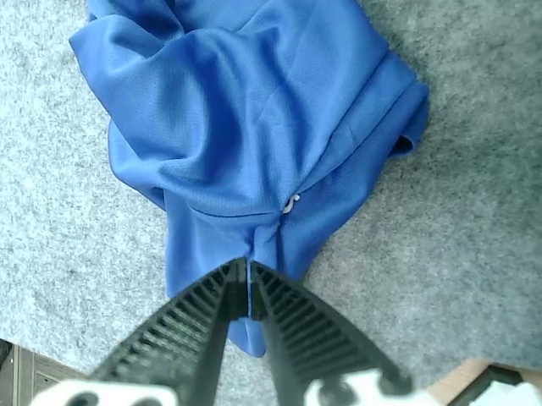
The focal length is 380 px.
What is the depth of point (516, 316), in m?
0.185
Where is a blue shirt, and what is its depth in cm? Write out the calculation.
Pixel: (255, 110)
Edges: (108, 148), (414, 148)
Apparent size = 414 - 108 = 306 px
True size ≈ 16.3 cm
Depth = focal length · true size / apparent size = 380 · 16.3 / 306 = 20.2 cm
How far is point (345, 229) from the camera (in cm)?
21.4
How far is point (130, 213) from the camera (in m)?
0.270
